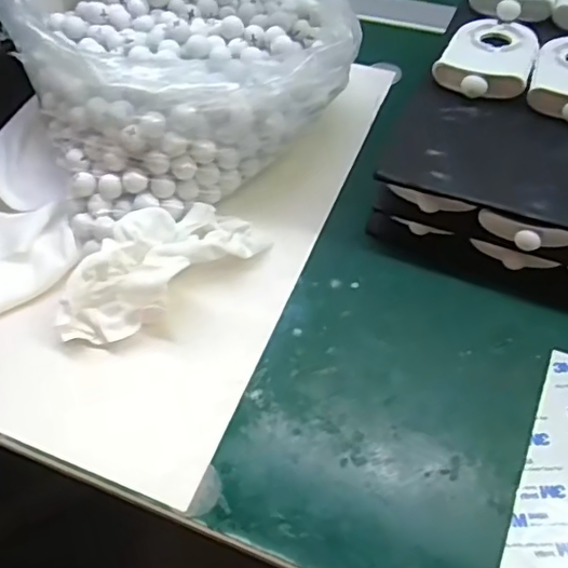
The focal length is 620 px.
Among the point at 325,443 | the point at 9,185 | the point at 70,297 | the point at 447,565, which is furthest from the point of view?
the point at 9,185

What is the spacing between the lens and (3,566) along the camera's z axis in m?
1.038

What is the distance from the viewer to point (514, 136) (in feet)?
1.244

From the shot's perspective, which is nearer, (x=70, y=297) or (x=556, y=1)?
(x=70, y=297)

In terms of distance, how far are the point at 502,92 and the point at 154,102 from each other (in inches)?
8.85

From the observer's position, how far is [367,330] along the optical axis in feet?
1.247

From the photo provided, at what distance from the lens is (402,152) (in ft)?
1.286

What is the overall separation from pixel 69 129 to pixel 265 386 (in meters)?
0.218

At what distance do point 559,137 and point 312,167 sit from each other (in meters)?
0.177

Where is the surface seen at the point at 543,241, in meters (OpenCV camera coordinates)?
(0.152, -0.025, 0.359)

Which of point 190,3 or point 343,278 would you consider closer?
point 343,278

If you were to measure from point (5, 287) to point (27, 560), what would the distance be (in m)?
0.818

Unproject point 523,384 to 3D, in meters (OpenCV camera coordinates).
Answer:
(0.137, 0.058, 0.354)

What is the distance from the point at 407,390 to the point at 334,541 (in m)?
0.093

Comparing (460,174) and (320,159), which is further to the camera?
(320,159)

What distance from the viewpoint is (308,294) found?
39.9 cm

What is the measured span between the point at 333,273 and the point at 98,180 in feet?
0.549

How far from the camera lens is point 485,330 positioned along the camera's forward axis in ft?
1.231

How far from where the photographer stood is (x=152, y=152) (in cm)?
40.1

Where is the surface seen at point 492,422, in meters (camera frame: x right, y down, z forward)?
(0.116, 0.077, 0.344)

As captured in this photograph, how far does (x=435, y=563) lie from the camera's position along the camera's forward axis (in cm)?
30.4

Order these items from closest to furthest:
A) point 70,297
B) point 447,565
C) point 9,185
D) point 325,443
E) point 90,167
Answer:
point 447,565, point 325,443, point 70,297, point 90,167, point 9,185

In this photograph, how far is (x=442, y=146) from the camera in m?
0.384
